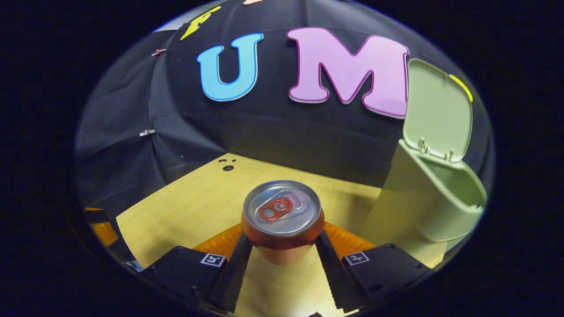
Operator: Which is farther from the spot the photo was taken from, the wooden worktop @ x=189, y=207 or the upright pop can @ x=282, y=215?
Robot: wooden worktop
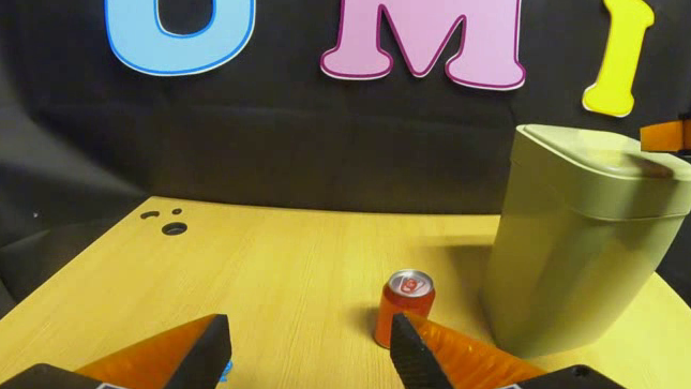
Operator: Which is farther from the spot the photo was taken from, the tabletop @ x=265, y=275 or the can @ x=406, y=300?
Robot: tabletop
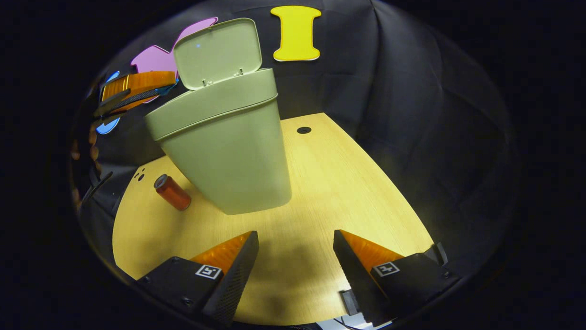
Operator: Which is farther from the spot the photo was taken from, the spot at pixel x=245, y=156 or the red pop can @ x=172, y=191?
Robot: red pop can @ x=172, y=191
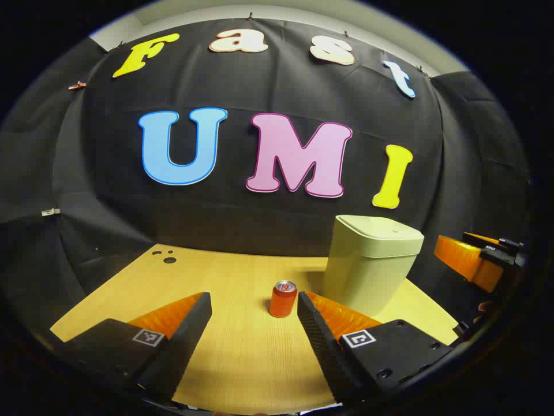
Operator: Which is farther from the spot the photo was taken from, the spot at pixel x=105, y=157 or the pop can @ x=283, y=299?
Robot: spot at pixel x=105, y=157
